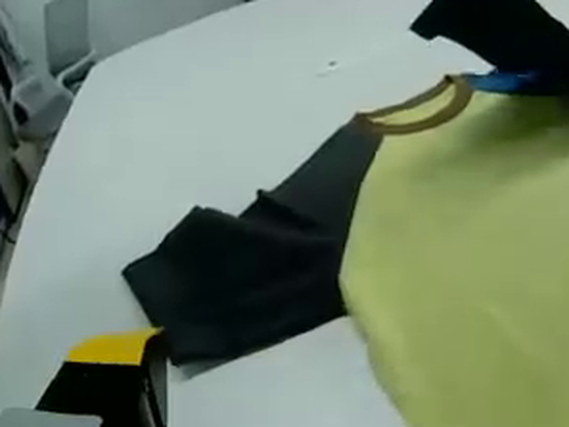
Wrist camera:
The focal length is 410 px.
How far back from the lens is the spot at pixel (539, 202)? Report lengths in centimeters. Approx. 25.7 cm.
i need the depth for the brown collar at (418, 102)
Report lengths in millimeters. Approx. 396 mm.
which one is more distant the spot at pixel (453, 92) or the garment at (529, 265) The spot at pixel (453, 92).
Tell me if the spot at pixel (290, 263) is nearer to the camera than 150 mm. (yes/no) No.
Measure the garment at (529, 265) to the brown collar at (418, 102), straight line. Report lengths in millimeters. Approx. 230 mm.
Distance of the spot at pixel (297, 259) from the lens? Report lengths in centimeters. Approx. 29.1 cm.
